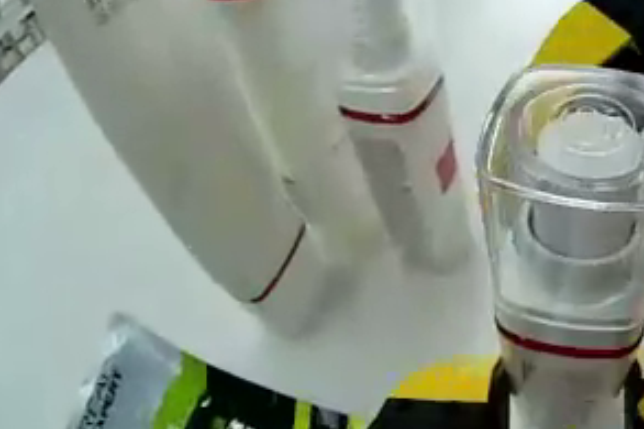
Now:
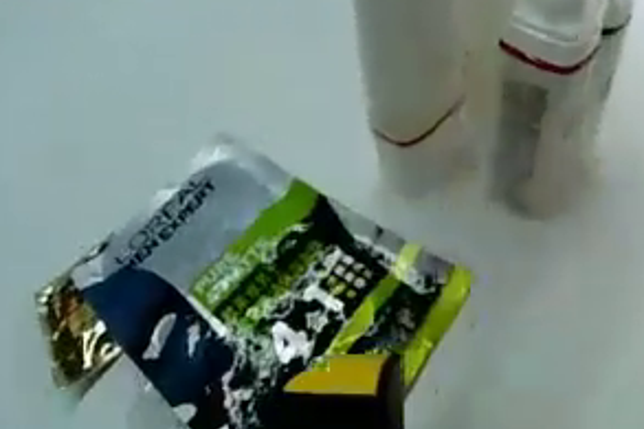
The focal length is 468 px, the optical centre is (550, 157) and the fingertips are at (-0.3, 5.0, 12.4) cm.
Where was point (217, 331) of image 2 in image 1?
out of view
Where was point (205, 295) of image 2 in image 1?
out of view
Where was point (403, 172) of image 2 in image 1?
[275, 322]
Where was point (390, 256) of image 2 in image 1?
[288, 417]
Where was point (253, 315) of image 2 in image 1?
out of view
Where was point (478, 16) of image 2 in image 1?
[283, 127]
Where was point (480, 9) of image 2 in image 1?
[283, 117]
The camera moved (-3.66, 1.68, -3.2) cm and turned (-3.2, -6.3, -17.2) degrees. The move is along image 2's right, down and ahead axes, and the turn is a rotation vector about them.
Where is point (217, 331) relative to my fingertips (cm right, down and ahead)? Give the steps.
In image 1: out of view, so can't triangulate
Estimated depth ≈ 13.2 cm
Right of the camera ≈ -12.4 cm
Down from the camera ≈ 6.5 cm
Offset = (right, down, depth) − fingertips = (-12.4, 6.5, 13.2) − (-0.3, 5.0, 12.4) = (-12.1, 1.5, 0.8) cm
Would closing now pinch that exact spot? no
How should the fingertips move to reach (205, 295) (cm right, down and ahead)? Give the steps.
In image 1: out of view, so can't triangulate
Estimated depth ≈ 14.0 cm
Right of the camera ≈ -13.5 cm
Down from the camera ≈ 5.4 cm
Offset = (right, down, depth) − fingertips = (-13.5, 5.4, 14.0) − (-0.3, 5.0, 12.4) = (-13.2, 0.4, 1.6) cm
Would closing now pinch that exact spot? no
